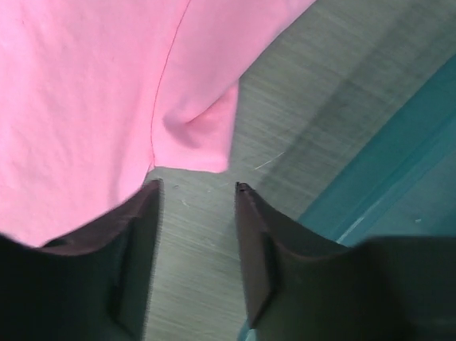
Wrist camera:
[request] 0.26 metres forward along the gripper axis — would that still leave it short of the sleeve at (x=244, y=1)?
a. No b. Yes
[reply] a. No
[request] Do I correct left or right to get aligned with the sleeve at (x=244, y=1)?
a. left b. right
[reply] b. right
